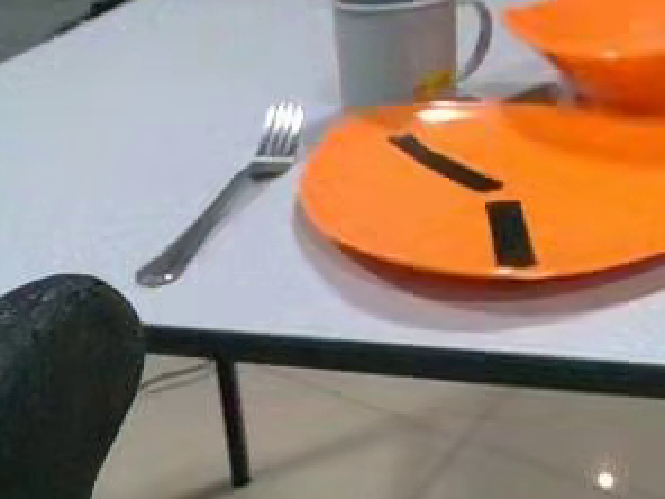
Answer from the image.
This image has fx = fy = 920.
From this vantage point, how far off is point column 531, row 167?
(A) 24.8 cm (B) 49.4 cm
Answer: (B)
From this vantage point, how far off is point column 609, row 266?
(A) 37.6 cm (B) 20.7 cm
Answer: (A)
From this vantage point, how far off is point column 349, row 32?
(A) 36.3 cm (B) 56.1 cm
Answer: (B)
